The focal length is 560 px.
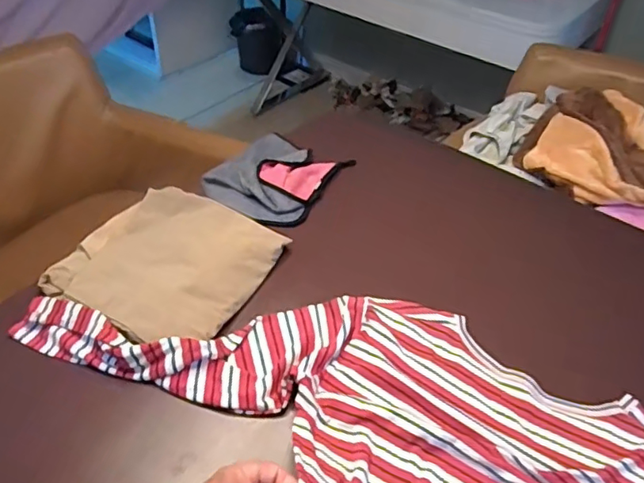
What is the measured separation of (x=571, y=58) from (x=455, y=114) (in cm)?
128.9

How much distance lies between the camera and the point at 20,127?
128.2 centimetres

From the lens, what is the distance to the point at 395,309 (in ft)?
2.43

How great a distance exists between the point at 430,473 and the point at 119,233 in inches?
20.67

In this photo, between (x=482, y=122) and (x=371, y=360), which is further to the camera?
(x=482, y=122)

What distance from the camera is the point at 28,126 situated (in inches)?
50.94

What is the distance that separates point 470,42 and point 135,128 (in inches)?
64.12

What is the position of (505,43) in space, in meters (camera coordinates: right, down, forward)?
(0.760, -0.817, 2.302)

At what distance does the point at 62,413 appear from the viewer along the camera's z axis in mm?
768

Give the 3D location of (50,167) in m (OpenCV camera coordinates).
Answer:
(-0.659, -0.180, 1.351)

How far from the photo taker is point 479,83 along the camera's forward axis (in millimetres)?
2539

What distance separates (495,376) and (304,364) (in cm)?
23.1

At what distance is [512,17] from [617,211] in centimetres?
133.6

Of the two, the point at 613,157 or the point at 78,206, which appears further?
the point at 78,206

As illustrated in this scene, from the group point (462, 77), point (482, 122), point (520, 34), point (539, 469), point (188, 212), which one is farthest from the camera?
point (462, 77)

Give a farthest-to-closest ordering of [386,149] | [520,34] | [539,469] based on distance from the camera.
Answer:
[520,34], [386,149], [539,469]

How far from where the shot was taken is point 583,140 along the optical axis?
120.8 centimetres

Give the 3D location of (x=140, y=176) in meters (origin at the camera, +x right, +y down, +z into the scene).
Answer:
(-0.471, -0.167, 1.444)

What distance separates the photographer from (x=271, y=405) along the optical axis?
0.62 metres

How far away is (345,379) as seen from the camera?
660 mm

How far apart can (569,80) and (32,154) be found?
4.270ft

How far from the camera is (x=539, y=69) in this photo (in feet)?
4.54

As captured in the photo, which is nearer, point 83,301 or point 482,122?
point 83,301
